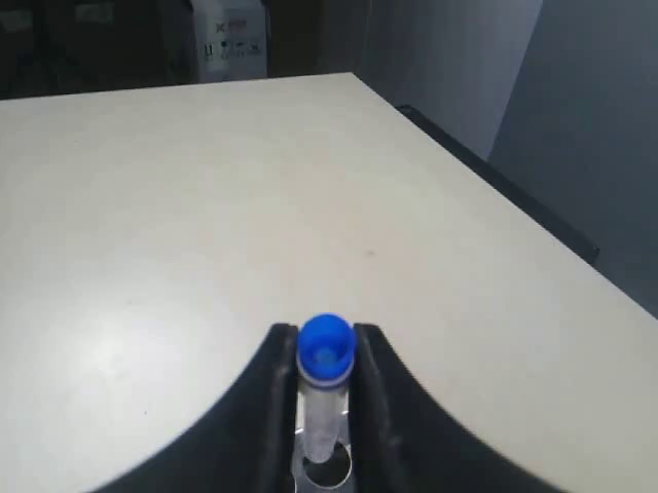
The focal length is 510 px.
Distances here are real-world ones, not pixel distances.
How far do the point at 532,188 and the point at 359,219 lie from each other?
559mm

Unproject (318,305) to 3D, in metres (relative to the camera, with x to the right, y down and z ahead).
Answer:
(-0.008, 0.065, 0.411)

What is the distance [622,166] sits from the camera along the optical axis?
763 mm

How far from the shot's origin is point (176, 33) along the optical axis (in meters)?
1.50

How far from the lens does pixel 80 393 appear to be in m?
0.33

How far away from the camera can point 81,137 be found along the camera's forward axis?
22.86 inches

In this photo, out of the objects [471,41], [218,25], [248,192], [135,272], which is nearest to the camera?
[135,272]

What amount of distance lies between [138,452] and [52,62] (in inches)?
52.99

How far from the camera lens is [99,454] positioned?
0.982ft

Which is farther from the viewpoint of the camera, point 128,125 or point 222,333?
point 128,125

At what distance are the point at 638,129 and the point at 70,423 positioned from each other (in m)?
0.77

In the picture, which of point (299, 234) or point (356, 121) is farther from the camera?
point (356, 121)

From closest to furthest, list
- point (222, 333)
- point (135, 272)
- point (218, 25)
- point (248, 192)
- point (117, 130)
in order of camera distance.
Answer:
point (222, 333), point (135, 272), point (248, 192), point (117, 130), point (218, 25)

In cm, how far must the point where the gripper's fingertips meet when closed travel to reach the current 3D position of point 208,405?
24.1

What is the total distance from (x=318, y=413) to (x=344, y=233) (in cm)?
36.2

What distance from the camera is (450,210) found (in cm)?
54.1

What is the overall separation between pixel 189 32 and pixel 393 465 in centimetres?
149.8

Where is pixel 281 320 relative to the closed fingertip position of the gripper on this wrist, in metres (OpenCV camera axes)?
(-0.036, 0.042, 0.274)

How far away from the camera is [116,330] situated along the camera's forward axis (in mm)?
372

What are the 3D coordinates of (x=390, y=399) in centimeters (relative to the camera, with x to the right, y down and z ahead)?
(1.0, 2.9, 8.4)

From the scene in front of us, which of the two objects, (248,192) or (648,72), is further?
(648,72)

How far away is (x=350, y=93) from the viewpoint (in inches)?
30.00

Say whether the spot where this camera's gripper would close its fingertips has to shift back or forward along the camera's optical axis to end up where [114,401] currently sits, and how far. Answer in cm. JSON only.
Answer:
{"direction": "forward", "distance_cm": 20.7}

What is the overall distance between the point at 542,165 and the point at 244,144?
572 mm

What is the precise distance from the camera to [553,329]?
41.8cm

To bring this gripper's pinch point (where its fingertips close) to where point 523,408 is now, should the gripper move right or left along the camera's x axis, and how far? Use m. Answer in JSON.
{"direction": "right", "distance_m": 0.137}

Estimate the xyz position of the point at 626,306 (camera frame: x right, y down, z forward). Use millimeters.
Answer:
(263, 71, 451)
